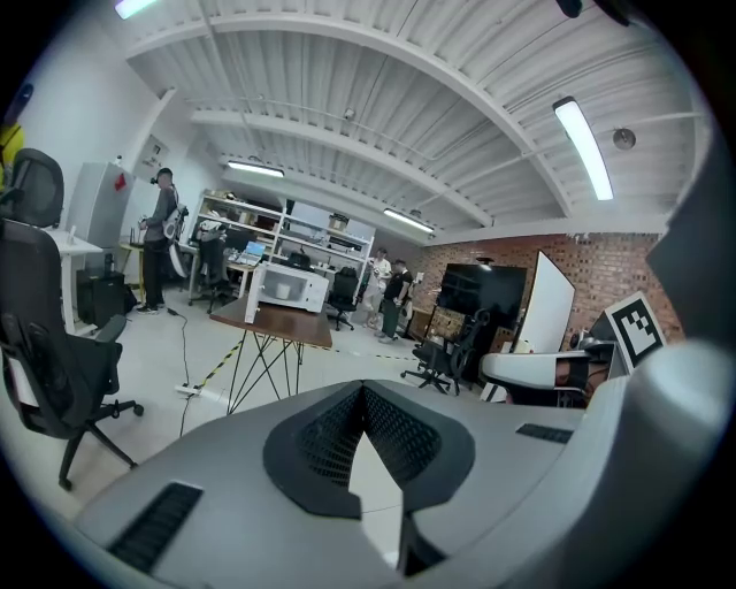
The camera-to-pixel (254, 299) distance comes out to 0.7 m.
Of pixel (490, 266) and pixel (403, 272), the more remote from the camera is pixel (403, 272).
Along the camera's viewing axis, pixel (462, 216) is 3.2 m out.
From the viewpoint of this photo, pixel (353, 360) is 2.1 m away.
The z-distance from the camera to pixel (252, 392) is 1.1 m.
